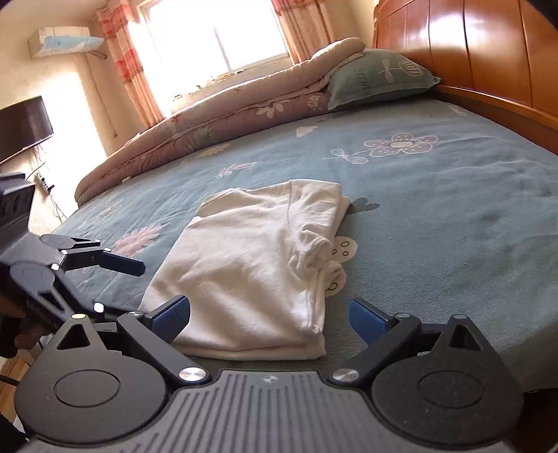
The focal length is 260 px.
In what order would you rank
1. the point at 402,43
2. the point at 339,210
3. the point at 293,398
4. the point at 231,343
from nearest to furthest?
the point at 293,398
the point at 231,343
the point at 339,210
the point at 402,43

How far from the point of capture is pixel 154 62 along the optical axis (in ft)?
7.31

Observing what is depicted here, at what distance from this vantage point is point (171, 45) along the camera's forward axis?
2.16 meters

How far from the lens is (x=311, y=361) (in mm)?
177

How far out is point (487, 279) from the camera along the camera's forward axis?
16.2cm

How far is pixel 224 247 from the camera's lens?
0.961 feet

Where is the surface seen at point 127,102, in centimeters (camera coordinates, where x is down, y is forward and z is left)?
(-158.2, 236.9, 164.3)

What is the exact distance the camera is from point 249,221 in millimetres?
318

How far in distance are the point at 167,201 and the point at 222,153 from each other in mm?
324

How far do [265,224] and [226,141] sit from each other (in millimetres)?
891

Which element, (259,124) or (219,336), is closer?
(219,336)

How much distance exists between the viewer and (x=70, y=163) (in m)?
1.77

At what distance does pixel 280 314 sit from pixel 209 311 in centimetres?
8.0

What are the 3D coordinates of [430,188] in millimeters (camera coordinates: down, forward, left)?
(-67, 292, -213)

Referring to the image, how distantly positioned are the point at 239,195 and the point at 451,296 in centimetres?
30.8

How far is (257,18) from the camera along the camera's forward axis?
194.7cm

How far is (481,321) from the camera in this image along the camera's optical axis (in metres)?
0.14

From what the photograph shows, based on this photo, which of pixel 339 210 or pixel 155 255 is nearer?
pixel 339 210

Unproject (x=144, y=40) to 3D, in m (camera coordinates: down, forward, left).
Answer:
(-2.255, 2.032, 1.422)

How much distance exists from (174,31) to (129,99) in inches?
37.39

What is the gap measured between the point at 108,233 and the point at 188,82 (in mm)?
2564

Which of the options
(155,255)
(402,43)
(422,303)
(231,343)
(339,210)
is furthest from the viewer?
(402,43)

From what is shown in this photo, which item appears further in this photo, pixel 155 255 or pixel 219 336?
pixel 155 255
